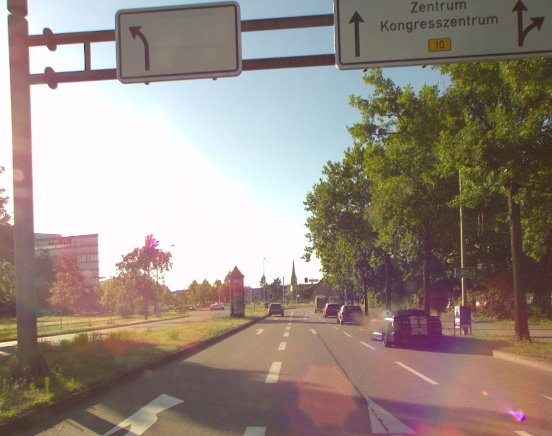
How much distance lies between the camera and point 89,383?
6.87 m

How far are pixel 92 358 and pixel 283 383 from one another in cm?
554

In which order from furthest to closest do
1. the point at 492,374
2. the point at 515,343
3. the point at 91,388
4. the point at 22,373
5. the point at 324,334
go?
the point at 324,334, the point at 515,343, the point at 492,374, the point at 22,373, the point at 91,388

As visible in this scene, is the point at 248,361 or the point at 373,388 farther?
the point at 248,361

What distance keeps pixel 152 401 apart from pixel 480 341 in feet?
36.8

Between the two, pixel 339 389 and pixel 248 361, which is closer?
pixel 339 389

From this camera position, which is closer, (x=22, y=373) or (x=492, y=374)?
(x=22, y=373)

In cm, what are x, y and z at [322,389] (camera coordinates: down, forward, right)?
(300, 708, 83)

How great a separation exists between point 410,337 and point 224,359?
19.3ft

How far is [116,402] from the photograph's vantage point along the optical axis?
20.6ft

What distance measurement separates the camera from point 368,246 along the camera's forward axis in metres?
30.0

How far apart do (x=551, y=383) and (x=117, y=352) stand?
10071 mm

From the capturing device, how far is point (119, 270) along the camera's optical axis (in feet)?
164

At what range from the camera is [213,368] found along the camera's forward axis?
972cm

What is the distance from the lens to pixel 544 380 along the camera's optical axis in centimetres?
770

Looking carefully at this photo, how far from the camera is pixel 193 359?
37.0 feet

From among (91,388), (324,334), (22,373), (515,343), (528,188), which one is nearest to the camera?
(91,388)

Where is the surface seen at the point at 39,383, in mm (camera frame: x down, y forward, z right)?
(2696, 6550, -3959)

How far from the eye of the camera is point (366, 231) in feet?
97.0

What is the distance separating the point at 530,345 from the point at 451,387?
6312 millimetres

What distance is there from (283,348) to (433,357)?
513cm

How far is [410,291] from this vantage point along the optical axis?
47357 mm

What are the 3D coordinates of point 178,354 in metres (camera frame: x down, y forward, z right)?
(3.94, 11.77, -2.88)
